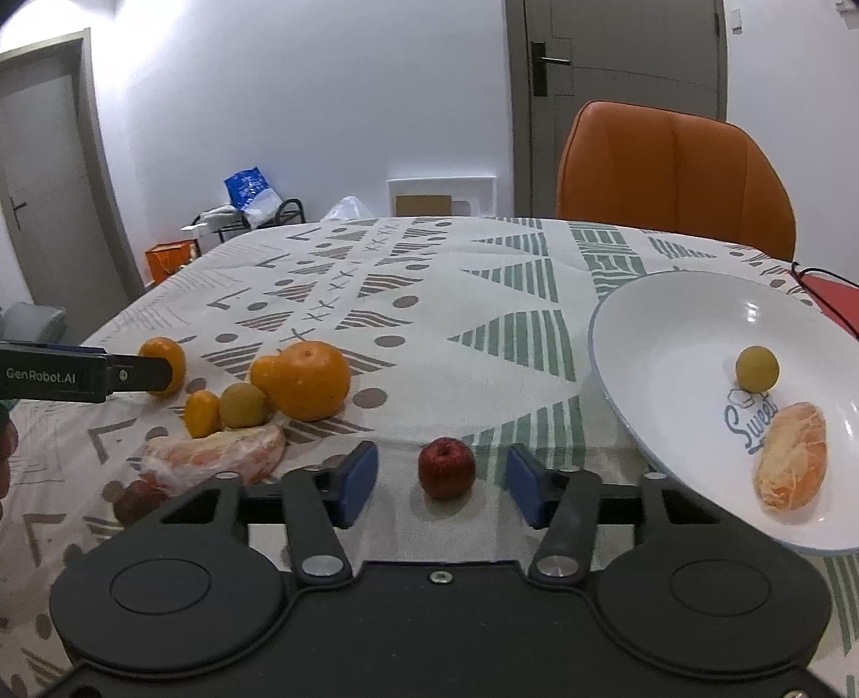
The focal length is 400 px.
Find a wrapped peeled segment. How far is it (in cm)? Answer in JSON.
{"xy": [220, 456], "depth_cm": 15.8}
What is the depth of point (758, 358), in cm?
17.1
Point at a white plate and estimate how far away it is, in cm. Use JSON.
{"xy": [670, 343], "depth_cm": 21.1}
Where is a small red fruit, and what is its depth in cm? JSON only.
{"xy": [446, 467], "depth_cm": 15.2}
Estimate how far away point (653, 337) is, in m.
0.209
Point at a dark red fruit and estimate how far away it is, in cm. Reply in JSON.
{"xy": [140, 499], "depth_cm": 13.7}
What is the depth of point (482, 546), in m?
0.138
